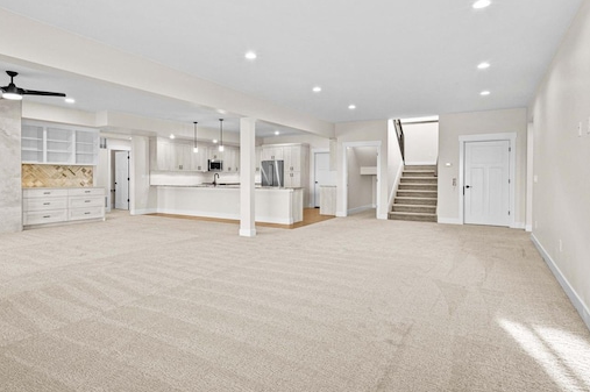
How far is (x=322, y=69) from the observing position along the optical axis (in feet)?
16.5

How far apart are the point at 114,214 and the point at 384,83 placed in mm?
8725

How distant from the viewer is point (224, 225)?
815 centimetres

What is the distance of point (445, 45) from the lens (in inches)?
165

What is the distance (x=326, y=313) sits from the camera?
9.52ft

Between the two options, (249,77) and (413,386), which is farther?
(249,77)

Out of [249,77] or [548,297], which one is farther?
[249,77]

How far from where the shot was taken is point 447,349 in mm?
2373

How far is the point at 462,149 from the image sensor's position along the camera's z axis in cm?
852

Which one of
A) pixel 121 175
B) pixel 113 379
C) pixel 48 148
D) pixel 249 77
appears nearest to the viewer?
pixel 113 379

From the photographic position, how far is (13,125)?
21.7 ft

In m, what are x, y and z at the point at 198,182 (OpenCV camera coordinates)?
(-3.57, -0.53, 12.10)

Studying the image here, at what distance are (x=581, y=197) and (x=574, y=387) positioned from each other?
1.81m

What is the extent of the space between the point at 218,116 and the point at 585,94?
24.2ft

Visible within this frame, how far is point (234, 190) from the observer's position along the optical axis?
30.5 feet

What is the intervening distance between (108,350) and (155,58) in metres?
3.69

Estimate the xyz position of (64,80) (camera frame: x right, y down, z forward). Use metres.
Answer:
(-3.92, -1.96, 5.36)

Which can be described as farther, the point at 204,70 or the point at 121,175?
the point at 121,175

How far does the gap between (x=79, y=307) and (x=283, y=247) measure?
10.4ft

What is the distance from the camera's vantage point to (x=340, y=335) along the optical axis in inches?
99.3

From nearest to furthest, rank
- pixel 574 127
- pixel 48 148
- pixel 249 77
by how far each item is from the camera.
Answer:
pixel 574 127
pixel 249 77
pixel 48 148

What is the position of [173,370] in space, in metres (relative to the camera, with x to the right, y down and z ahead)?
(-0.72, 1.03, 2.00)

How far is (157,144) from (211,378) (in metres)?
9.45
